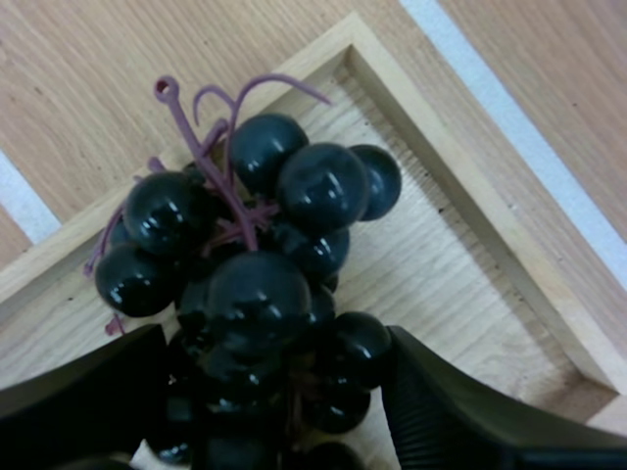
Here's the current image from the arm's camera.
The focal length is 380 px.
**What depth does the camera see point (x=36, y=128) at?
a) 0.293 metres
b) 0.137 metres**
b

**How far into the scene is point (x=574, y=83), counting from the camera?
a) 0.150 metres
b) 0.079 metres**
a

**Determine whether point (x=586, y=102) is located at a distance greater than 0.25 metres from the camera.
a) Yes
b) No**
b

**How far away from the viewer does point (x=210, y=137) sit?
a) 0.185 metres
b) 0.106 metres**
b

